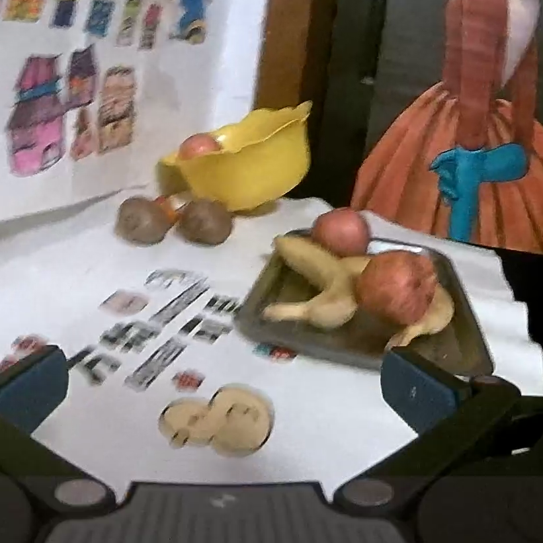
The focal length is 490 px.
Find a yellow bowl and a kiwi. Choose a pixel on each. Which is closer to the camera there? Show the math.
Yellow bowl: at (262, 159), depth ≈ 59.7 cm
Kiwi: at (204, 218), depth ≈ 52.4 cm
Depths: 52.4 < 59.7
Answer: kiwi
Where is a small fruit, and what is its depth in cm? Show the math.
Location: (339, 230)
Edges: (311, 234), (369, 231)
Size in pixels = sqrt((369 - 311)^2 + (234 - 231)^2) = 58 px
Actual size ≈ 6.4 cm
Depth = focal length * actual size / size in pixels = 490 * 6.4 / 58 = 54.1 cm
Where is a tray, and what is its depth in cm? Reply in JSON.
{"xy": [457, 350], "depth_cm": 36.1}
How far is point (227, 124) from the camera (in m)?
0.837
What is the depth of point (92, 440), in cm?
22.8
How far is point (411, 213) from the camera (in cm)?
103.6
